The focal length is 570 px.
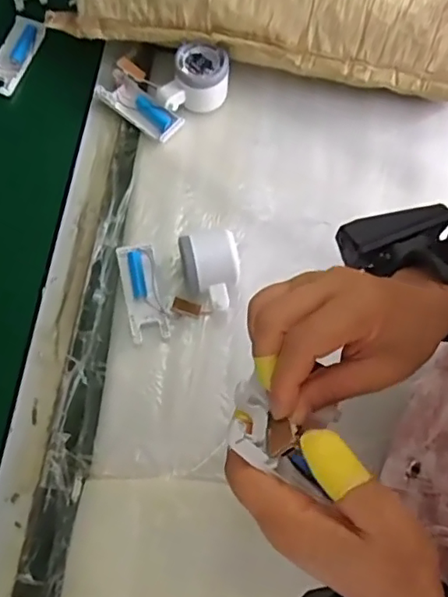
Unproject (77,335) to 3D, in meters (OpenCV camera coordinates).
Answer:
(-0.152, 0.040, 0.583)

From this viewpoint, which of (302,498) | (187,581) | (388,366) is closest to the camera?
(302,498)

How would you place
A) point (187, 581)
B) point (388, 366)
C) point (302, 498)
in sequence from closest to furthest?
point (302, 498)
point (388, 366)
point (187, 581)

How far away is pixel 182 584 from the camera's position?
1.623 feet

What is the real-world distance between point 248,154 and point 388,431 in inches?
13.03

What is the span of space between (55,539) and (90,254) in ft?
0.95

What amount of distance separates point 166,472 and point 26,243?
450 millimetres

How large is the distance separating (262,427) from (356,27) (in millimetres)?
468

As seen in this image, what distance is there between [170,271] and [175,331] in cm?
7.6

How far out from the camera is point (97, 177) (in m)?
0.65

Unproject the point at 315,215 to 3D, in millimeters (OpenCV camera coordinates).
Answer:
(98, -87, 624)

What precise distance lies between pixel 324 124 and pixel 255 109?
0.08 meters

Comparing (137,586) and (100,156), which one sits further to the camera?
(100,156)

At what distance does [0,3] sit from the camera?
28.89 inches

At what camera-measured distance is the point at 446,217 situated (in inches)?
14.84

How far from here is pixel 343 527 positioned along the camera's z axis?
0.849 ft

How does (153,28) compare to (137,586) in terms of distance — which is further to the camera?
(153,28)

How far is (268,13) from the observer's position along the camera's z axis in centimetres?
60.0

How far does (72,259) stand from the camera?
0.61 meters

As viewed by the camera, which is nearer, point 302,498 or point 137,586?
point 302,498

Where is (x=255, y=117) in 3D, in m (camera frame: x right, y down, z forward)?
(0.035, -0.201, 0.661)

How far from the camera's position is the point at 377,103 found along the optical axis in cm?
67.1

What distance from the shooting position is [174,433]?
0.55 metres
